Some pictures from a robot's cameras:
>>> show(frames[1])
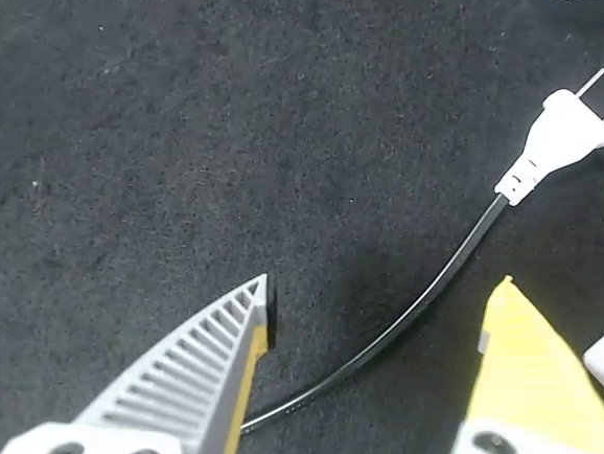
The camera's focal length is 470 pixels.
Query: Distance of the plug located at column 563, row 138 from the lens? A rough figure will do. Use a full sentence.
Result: From where the picture was taken, the plug located at column 563, row 138 is about 16 cm away.
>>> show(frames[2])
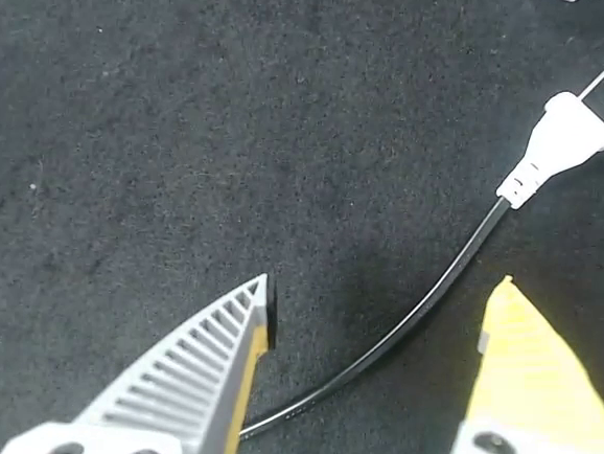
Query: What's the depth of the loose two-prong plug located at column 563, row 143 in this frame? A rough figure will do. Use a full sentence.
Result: The camera is separated from the loose two-prong plug located at column 563, row 143 by 16 cm.
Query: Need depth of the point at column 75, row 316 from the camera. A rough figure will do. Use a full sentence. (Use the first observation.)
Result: The point at column 75, row 316 is at a depth of 17 cm.
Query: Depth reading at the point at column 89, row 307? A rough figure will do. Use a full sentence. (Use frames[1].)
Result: The point at column 89, row 307 lies at roughly 17 cm from the camera.
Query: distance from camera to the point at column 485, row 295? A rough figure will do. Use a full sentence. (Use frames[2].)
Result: From the look of it, the point at column 485, row 295 is 16 cm from the camera.
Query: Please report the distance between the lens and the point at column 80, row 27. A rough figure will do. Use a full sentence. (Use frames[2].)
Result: The point at column 80, row 27 appears at a camera distance of 18 cm.
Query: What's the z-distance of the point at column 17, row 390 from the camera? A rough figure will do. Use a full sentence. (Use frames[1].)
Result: The camera depth at the point at column 17, row 390 is 17 cm.
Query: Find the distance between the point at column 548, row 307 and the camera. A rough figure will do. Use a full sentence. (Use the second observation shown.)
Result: From the lens, the point at column 548, row 307 is about 16 cm away.
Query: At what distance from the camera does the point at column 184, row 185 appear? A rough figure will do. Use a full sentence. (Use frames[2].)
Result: From the lens, the point at column 184, row 185 is about 17 cm away.
